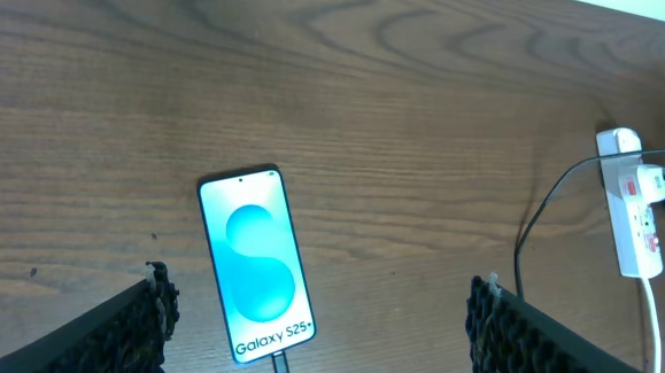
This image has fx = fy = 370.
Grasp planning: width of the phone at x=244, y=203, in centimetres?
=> 7.4 centimetres
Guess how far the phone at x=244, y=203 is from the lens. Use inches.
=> 12.8 inches
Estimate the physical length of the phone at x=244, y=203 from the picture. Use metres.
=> 0.161 metres
